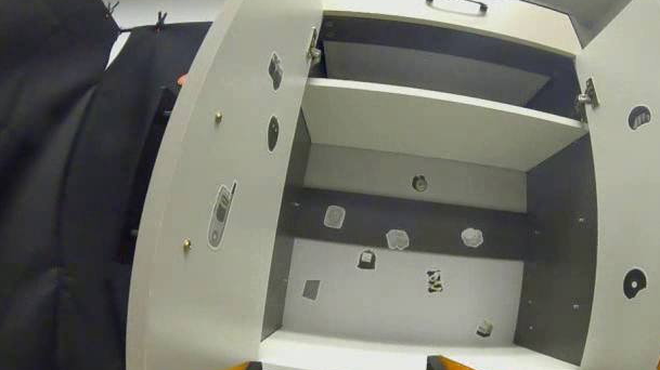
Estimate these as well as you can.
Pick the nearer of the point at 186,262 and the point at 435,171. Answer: point at 186,262
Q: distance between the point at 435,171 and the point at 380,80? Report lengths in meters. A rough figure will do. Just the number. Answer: 0.26
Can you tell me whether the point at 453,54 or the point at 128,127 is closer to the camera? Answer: point at 453,54
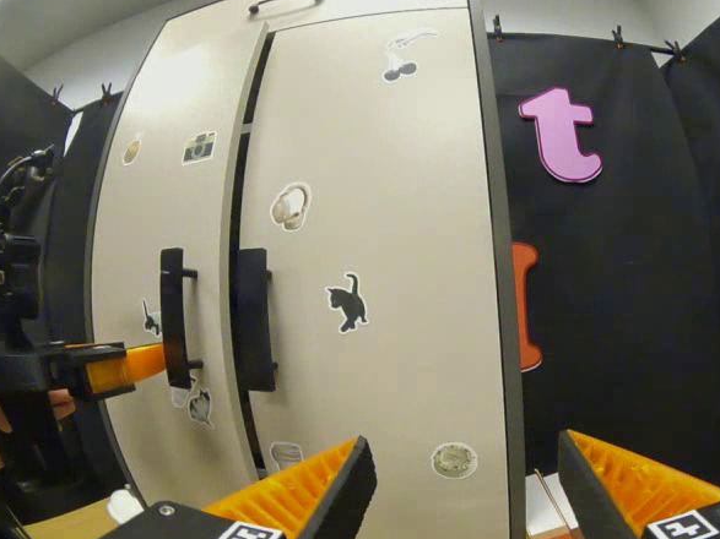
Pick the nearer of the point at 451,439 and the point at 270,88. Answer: point at 451,439
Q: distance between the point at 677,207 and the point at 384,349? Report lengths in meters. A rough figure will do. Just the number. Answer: 0.78
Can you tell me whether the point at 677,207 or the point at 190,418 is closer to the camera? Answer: point at 190,418
